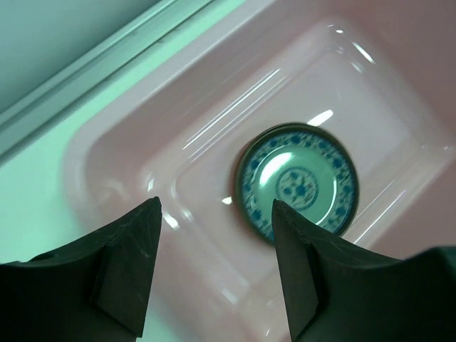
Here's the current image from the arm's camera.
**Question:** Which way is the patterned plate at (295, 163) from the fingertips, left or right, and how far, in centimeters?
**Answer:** Right 8.7 cm.

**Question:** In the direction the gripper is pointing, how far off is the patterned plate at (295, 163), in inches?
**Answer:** About 5.7 in.

